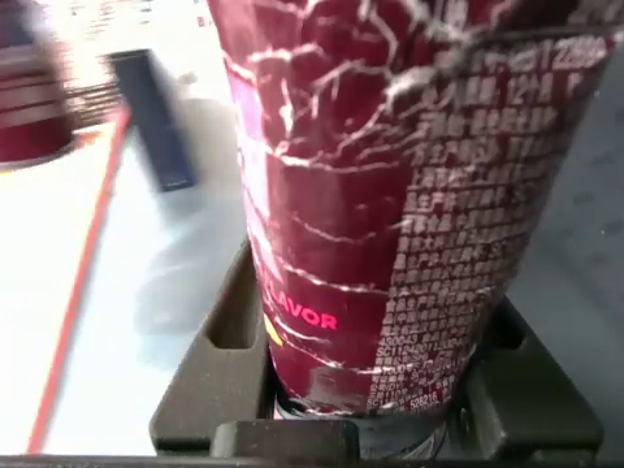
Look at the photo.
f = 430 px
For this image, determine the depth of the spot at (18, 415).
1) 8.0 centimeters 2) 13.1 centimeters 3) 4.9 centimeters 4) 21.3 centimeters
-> 4) 21.3 centimeters
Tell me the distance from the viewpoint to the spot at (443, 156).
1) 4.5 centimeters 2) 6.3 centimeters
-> 1) 4.5 centimeters
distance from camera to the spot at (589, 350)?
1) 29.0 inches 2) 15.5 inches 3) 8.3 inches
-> 3) 8.3 inches
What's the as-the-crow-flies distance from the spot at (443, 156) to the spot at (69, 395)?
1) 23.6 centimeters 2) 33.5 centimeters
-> 1) 23.6 centimeters
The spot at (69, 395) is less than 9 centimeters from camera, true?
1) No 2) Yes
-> 1) No
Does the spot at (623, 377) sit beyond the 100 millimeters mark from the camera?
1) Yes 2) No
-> 1) Yes
